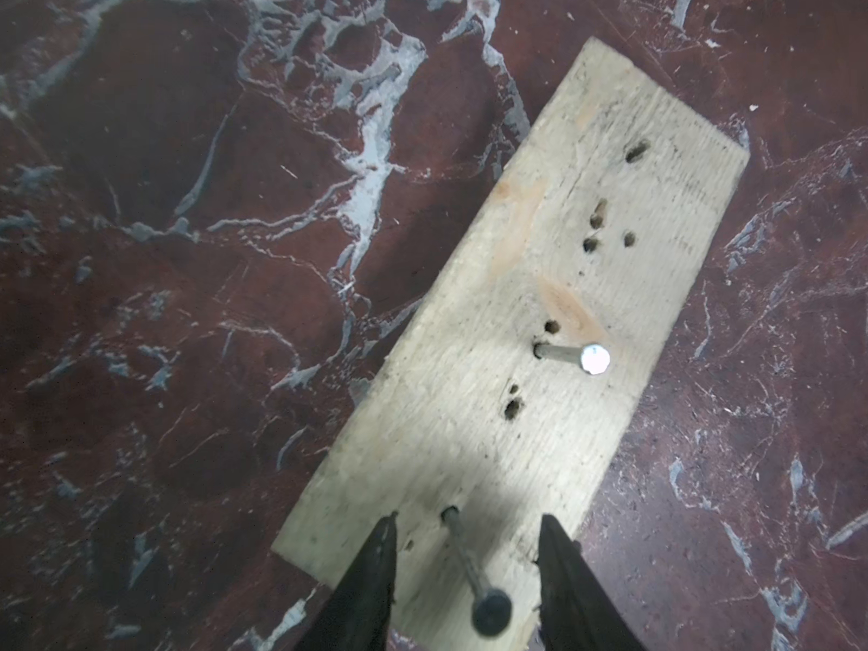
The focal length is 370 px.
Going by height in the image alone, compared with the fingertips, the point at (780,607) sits lower.
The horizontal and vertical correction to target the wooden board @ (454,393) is 4 millimetres left and 17 millimetres up.
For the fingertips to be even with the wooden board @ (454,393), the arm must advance 33 millimetres.
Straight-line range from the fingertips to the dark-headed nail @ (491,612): 28 millimetres.
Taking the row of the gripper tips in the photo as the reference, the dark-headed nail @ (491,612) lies below it.
